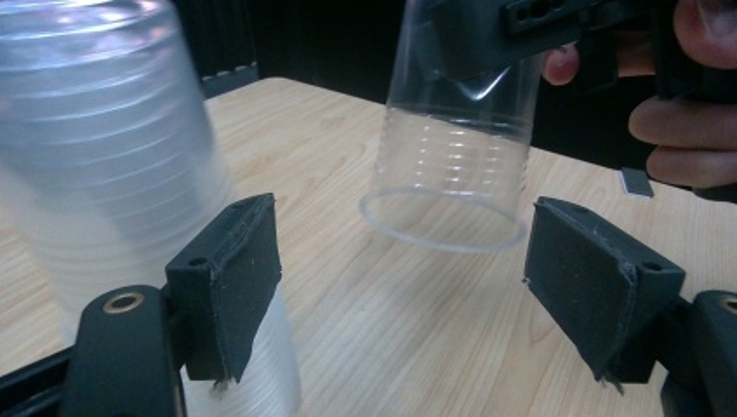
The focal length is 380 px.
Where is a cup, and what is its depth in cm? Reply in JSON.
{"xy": [440, 198], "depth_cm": 13.4}
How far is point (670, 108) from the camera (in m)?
0.147
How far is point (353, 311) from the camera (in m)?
0.237
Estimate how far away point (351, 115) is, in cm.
47.3
